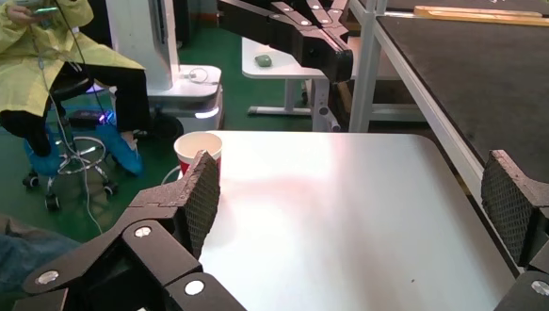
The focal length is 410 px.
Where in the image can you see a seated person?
(15, 30)

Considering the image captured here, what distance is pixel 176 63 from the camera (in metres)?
2.52

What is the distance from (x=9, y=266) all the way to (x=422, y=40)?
1.29m

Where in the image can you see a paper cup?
(198, 148)

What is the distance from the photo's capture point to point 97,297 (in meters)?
0.10

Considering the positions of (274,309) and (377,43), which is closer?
(274,309)

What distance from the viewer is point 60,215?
189.9cm

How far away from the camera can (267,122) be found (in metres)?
2.72

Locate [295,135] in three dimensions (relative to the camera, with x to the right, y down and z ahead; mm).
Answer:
(53, -50, 1001)

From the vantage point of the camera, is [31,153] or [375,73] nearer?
[375,73]

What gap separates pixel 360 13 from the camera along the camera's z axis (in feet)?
4.16

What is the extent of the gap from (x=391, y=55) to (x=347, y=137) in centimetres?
23.6

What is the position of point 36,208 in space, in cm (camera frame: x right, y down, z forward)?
(-103.7, 23.1, 193.7)

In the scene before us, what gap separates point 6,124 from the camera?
1.62 m

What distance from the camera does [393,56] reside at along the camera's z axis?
0.96 m

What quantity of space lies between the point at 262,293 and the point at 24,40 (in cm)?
156.1

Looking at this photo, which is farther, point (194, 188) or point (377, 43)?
point (377, 43)

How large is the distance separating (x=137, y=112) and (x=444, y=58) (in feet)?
5.17

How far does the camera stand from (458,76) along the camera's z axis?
797 mm
